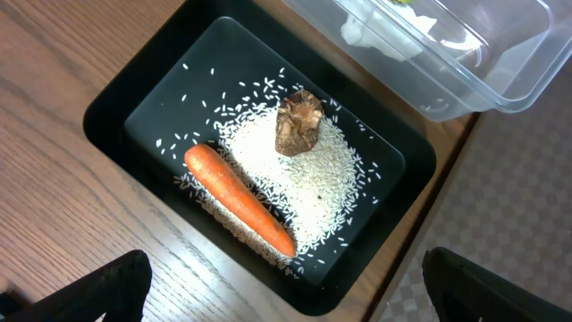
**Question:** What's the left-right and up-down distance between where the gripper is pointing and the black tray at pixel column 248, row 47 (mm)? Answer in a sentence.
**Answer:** It needs 40 millimeters to the left and 46 millimeters up.

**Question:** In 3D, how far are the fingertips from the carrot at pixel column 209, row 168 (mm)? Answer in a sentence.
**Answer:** I'd put it at 174 millimeters.

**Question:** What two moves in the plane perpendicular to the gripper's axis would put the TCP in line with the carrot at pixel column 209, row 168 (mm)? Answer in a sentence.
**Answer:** The in-plane displacement from the gripper axis to the carrot at pixel column 209, row 168 amounts to 68 millimeters to the left and 45 millimeters down.

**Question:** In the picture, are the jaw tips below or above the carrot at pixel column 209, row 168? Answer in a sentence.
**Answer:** In the picture, the jaw tips are below the carrot at pixel column 209, row 168.

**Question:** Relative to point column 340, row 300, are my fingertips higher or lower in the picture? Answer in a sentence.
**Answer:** The fingertips are higher in the picture.

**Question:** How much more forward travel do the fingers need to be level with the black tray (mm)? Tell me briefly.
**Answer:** Approximately 247 millimeters.

